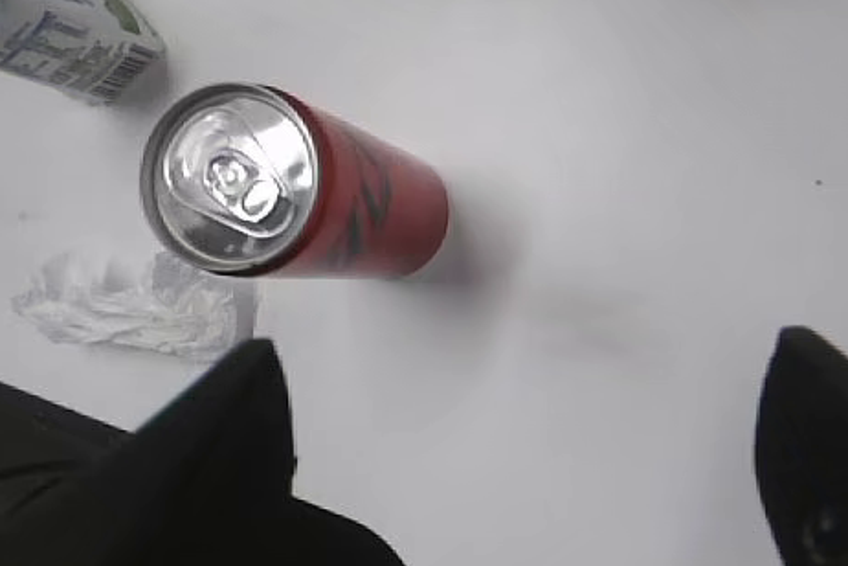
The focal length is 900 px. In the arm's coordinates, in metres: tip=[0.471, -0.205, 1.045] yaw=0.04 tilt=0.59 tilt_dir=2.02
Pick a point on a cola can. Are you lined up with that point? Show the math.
Cola can: pixel (261, 184)
Spot straight below the gripper: (678, 344)
Error right in the image: about -0.102 m
Error up in the image: about 0.049 m
Image right, in the arm's axes = (cos(yaw), sin(yaw)) = (cos(0.04), sin(0.04)) = (0.999, 0.040)
Image up, in the arm's axes = (-sin(yaw), cos(yaw)) = (-0.040, 0.999)
Move = error right * image right + error up * image up = -0.102 * (0.999, 0.040) + 0.049 * (-0.040, 0.999) = (-0.104, 0.045) m
Goal = tip + move = (0.471, -0.205) + (-0.104, 0.045) = (0.367, -0.160) m
Distance to move = sqrt((-0.104)^2 + 0.045^2) = 0.113 m
Lined up (within 0.02 m)? 0.113 >= 0.02, so no
